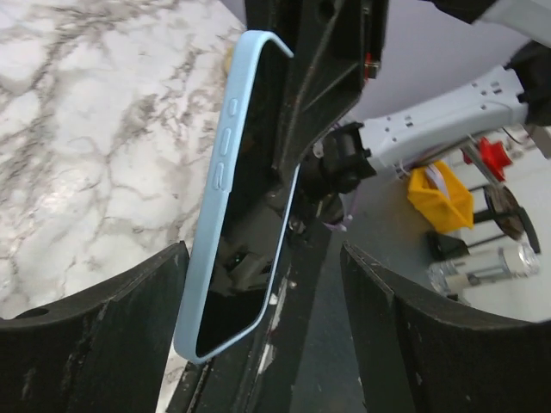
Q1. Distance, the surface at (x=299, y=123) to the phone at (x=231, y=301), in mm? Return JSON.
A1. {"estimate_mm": 94}

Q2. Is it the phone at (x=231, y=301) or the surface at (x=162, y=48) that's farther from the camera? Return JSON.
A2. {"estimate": "surface at (x=162, y=48)"}

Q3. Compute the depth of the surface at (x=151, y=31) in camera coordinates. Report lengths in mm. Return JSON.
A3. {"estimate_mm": 502}

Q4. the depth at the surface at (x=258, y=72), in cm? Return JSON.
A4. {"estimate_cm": 13.7}

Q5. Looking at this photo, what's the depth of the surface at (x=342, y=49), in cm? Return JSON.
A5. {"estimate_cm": 17.9}

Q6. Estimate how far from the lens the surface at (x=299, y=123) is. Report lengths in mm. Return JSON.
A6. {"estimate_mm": 169}

